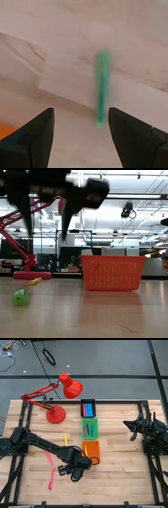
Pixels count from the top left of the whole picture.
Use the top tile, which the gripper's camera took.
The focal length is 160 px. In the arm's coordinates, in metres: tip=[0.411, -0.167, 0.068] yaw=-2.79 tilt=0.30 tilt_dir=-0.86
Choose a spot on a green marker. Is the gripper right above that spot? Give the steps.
Green marker: pixel (102, 87)
Where the gripper would land: (84, 100)
Error right in the image ≈ 0.020 m
Error up in the image ≈ 0.016 m
Image right, in the arm's axes = (cos(yaw), sin(yaw)) = (cos(-2.79), sin(-2.79)) = (-0.939, -0.344)
Image up, in the arm's axes = (-sin(yaw), cos(yaw)) = (0.344, -0.939)
Move = error right * image right + error up * image up = 0.020 * (-0.939, -0.344) + 0.016 * (0.344, -0.939) = (-0.013, -0.022) m
Goal = tip + move = (0.411, -0.167) + (-0.013, -0.022) = (0.398, -0.189) m
Distance to move = sqrt((-0.013)^2 + (-0.022)^2) = 0.026 m
Lined up (within 0.02 m)? 0.026 >= 0.02, so no
